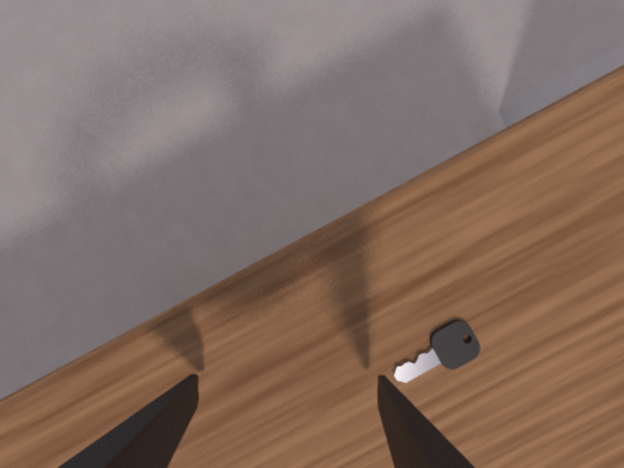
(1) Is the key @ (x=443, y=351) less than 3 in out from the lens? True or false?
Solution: False
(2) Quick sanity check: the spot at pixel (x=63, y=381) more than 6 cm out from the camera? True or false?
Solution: True
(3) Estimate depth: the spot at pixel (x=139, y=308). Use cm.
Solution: Approximately 100.8 cm
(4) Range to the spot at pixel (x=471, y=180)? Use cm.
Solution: Approximately 14.5 cm
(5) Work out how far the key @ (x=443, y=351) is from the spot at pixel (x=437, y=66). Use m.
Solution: Approximately 1.058 m
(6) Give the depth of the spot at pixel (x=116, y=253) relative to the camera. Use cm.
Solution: Approximately 99.8 cm
